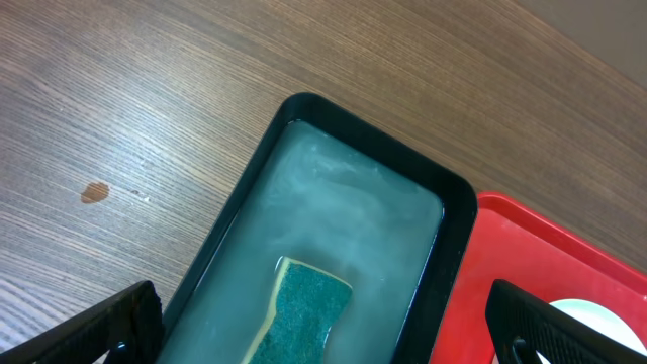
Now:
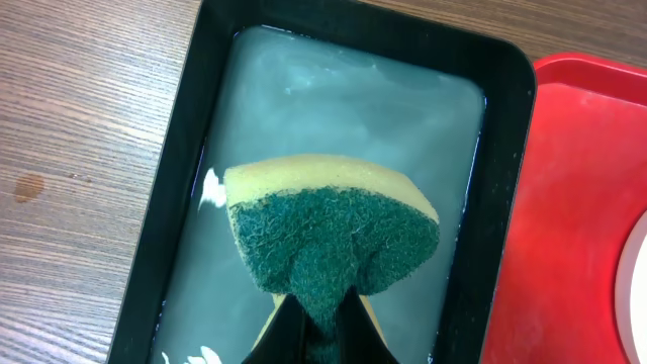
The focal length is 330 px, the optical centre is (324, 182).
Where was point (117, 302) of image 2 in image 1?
hidden
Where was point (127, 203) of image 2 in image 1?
[172, 224]
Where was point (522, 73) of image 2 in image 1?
[469, 198]
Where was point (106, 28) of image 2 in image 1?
[194, 92]
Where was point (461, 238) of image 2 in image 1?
[414, 304]
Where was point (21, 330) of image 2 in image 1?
[47, 311]
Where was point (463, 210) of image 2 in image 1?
[418, 283]
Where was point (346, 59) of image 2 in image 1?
[359, 159]
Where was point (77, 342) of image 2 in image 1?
hidden
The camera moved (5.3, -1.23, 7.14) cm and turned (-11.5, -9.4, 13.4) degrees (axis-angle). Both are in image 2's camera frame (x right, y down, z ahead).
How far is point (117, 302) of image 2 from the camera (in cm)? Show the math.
Match in image 1: hidden, so can't triangulate
Depth ≈ 20.3 cm
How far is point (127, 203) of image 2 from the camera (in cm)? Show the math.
Match in image 1: (172, 224)
Lens distortion: small
With the camera's turn undone = (172, 224) rotated by (11.5, 9.4, -13.4) degrees = (240, 183)
Parallax in x = 240 − 127 = 113 px
Pixels from centre = 240 − 324 = -84 px
Depth = (focal length × move right − pixels from centre × move ahead) / parallax = (330 × 5.3 − (-84) × 7.14) / 113 = (1749 − (-599.76)) / 113 = 2348.76 / 113 = 20.8 cm
